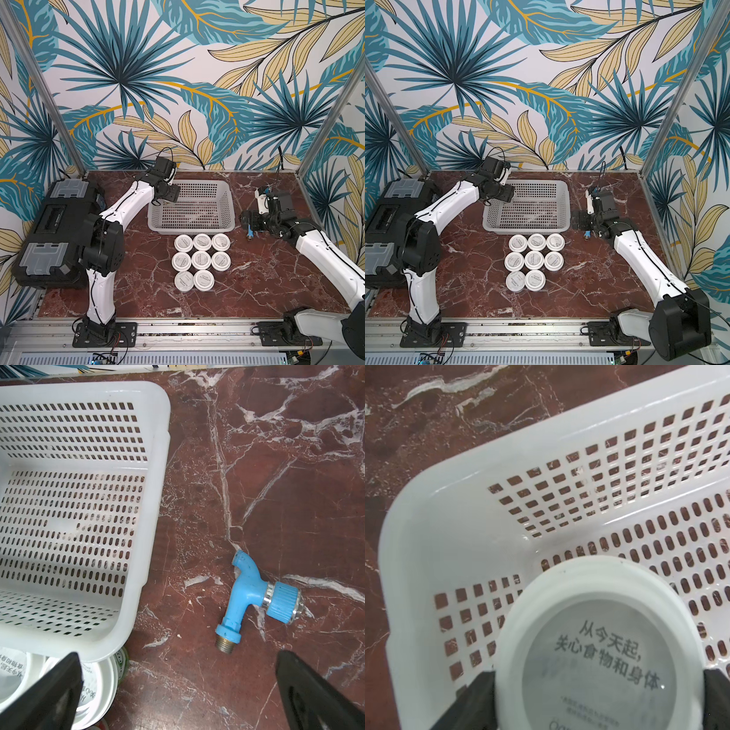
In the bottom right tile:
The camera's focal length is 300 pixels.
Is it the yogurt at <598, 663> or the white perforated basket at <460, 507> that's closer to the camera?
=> That would be the yogurt.
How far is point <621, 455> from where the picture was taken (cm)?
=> 15.2 centimetres, roughly.
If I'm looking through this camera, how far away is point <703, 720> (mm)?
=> I'd say 92 millimetres.
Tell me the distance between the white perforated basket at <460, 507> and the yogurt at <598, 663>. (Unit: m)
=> Around 0.095 metres, point to point.
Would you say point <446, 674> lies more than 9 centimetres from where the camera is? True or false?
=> True.
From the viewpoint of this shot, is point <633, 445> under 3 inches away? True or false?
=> False.
